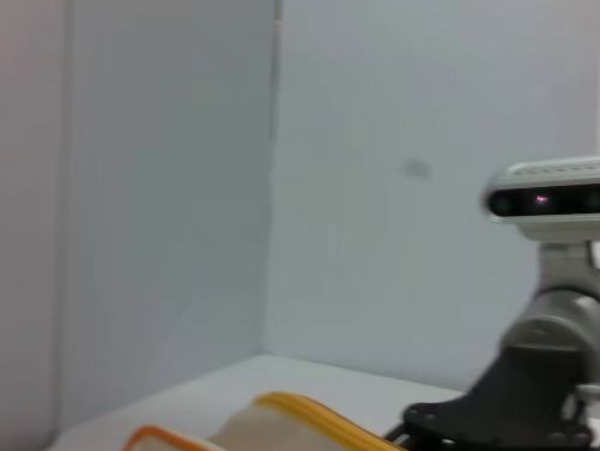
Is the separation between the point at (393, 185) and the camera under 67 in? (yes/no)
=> Yes
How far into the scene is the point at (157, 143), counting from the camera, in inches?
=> 31.1
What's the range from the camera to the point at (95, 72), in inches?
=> 27.1
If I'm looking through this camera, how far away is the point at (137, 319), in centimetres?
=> 78.2
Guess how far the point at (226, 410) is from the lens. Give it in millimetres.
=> 779
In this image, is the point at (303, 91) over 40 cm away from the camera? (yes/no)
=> Yes
